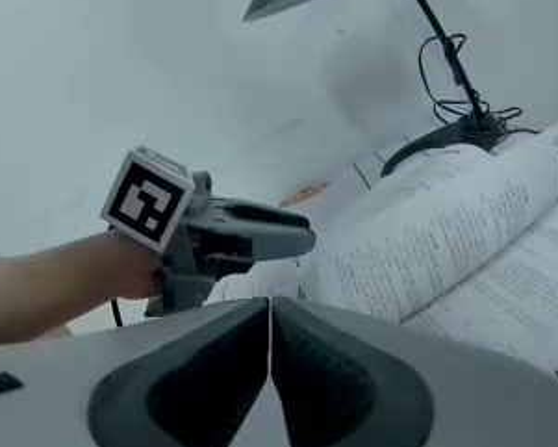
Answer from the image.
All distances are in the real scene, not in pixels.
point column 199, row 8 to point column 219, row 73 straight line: 0.146 m
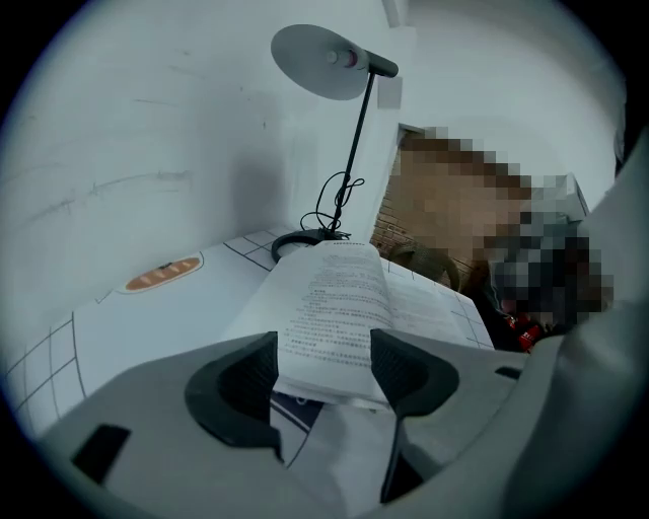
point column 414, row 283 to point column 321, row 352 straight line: 0.308 m
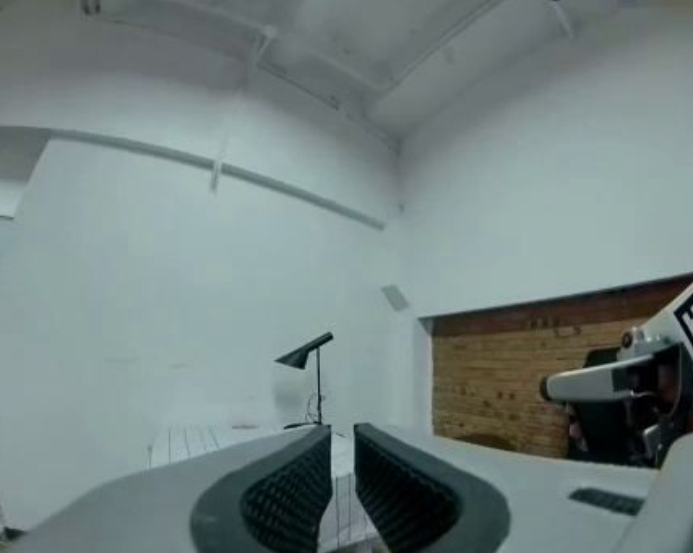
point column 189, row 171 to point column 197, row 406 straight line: 1.260 m
